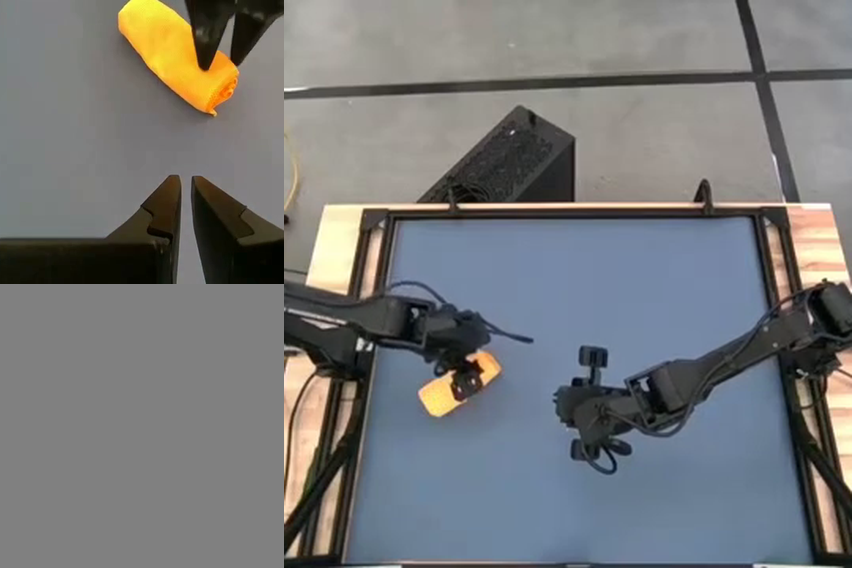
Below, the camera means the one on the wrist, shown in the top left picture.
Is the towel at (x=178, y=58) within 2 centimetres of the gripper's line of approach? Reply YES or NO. NO.
